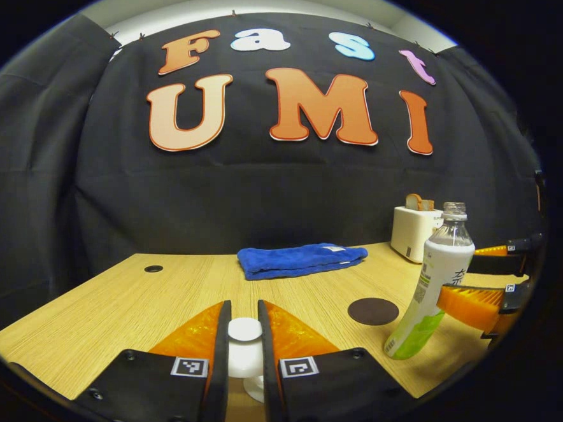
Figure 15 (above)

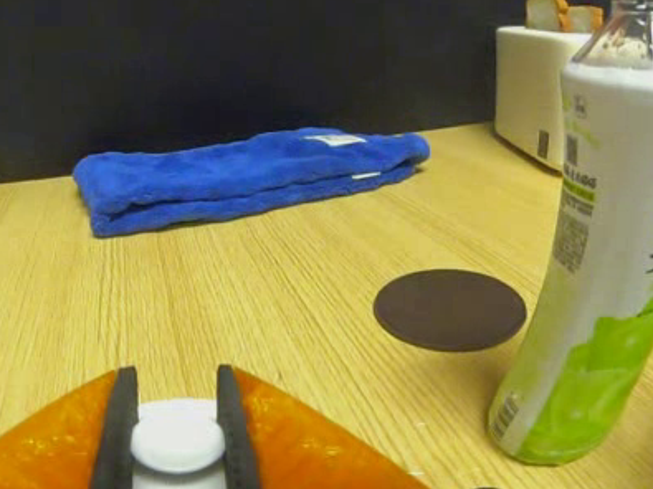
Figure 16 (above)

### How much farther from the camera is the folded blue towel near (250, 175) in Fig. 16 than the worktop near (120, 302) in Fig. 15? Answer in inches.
8.7 inches

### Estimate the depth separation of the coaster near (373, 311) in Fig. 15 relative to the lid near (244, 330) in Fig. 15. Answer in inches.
about 7.7 inches

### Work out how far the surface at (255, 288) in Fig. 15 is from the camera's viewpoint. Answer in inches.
about 16.1 inches

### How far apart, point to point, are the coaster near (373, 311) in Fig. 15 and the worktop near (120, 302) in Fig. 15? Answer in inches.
about 18.9 inches

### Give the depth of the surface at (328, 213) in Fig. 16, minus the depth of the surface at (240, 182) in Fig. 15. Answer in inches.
-4.5 inches

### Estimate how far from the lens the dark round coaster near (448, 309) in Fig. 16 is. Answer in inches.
about 13.0 inches

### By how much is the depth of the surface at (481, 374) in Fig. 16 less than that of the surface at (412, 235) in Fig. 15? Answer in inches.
8.7 inches

